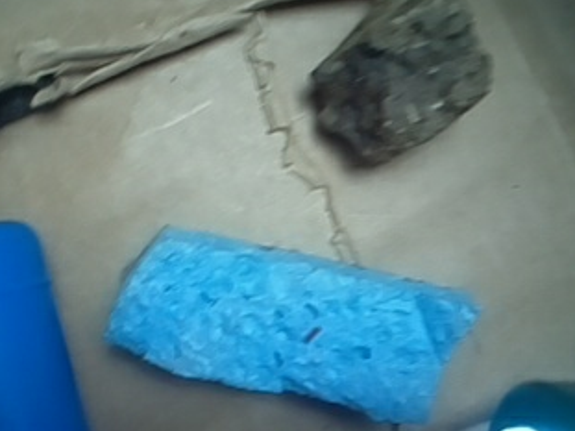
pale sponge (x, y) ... x=291, y=324
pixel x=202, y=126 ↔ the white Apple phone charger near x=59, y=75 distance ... Not found
